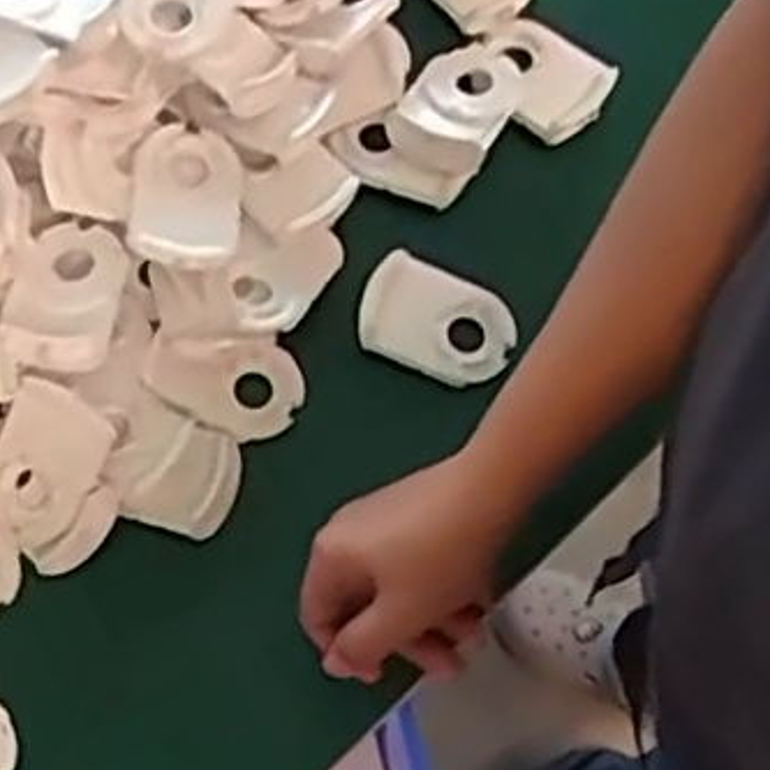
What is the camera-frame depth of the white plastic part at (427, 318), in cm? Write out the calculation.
Opposite edges: (363, 291), (510, 359)
True size parallel to the image plane ≈ 8.9 cm
Size in pixels = √((510 - 363)² + (359 - 291)²) = 162 px
Focal length ≈ 1310 px
Depth = focal length × true size / size in pixels = 1310 × 8.9 / 162 = 72.0 cm
